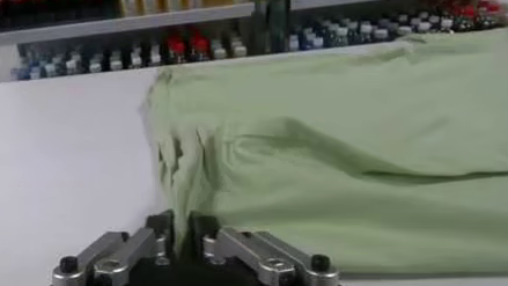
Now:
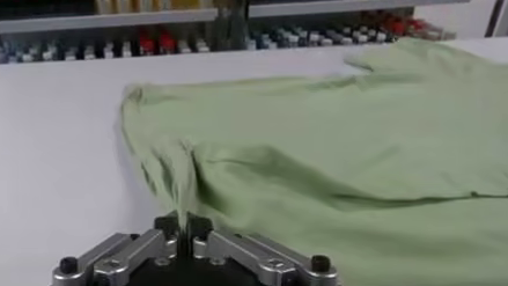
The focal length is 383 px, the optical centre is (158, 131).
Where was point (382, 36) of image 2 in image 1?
[447, 22]
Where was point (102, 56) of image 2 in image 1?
[129, 62]
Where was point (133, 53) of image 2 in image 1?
[162, 57]
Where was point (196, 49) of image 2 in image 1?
[231, 49]
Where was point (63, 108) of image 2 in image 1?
[71, 142]
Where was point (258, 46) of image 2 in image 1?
[301, 43]
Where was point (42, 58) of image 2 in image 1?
[65, 67]
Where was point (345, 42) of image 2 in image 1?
[402, 31]
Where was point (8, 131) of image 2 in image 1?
out of view
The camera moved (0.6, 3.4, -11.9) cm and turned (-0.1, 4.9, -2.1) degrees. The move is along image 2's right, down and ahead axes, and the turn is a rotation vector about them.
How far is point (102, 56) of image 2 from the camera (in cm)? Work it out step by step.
In image 1: (129, 62)
Lens distortion: small
With the camera's turn undone = (129, 62) rotated by (0.1, -4.9, 2.1) degrees = (98, 59)
Shift in x = 98 − 102 = -4 px, too small to triangulate
Depth ≈ 147.3 cm
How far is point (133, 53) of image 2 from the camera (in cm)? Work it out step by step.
In image 1: (162, 57)
Lens distortion: small
With the camera's turn undone = (162, 57) rotated by (0.1, -4.9, 2.1) degrees = (132, 56)
Shift in y = 56 − 53 = 3 px, too small to triangulate
Depth ≈ 146.6 cm
